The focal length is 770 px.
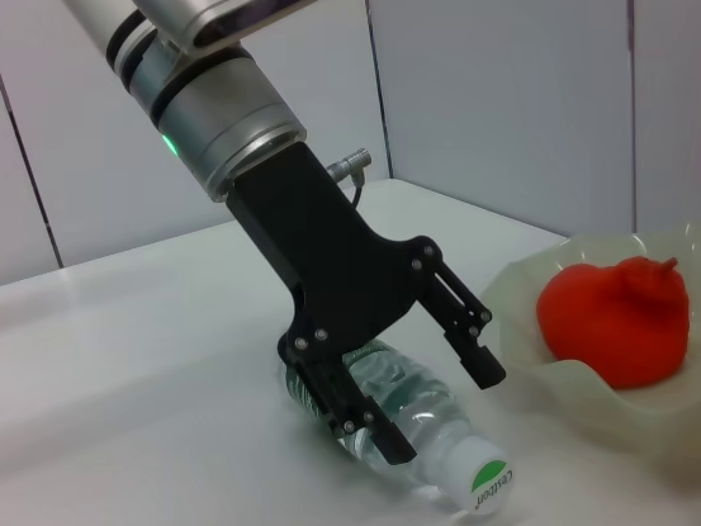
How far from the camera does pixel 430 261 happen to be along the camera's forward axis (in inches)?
13.39

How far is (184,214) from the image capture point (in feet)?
2.872

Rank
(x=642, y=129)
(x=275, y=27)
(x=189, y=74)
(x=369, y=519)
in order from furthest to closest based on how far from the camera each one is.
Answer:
1. (x=275, y=27)
2. (x=642, y=129)
3. (x=369, y=519)
4. (x=189, y=74)

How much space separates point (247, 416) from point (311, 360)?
181 millimetres

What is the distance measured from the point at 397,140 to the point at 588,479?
600 millimetres

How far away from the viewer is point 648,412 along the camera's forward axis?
14.81 inches

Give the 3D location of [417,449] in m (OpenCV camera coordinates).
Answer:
(0.032, 0.089, 0.365)

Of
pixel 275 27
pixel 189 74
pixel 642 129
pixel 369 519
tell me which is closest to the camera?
pixel 189 74

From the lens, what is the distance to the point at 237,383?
53.2 cm

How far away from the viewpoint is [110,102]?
80.8 centimetres

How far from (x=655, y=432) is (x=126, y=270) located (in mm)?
553

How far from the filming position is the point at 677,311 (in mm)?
441

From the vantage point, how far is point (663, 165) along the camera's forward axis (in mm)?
564

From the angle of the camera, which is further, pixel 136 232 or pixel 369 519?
pixel 136 232

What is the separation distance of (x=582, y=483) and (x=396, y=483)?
9.4 cm

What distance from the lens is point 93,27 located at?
0.349 m

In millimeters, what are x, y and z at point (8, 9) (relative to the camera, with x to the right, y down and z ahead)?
(-326, -242, 745)

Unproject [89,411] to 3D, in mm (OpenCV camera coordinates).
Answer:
(-178, 101, 527)

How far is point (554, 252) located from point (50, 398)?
36.8cm

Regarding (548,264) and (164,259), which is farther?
(164,259)

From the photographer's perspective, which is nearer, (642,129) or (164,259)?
(642,129)

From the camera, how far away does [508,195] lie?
0.751 meters

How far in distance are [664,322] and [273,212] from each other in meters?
0.245
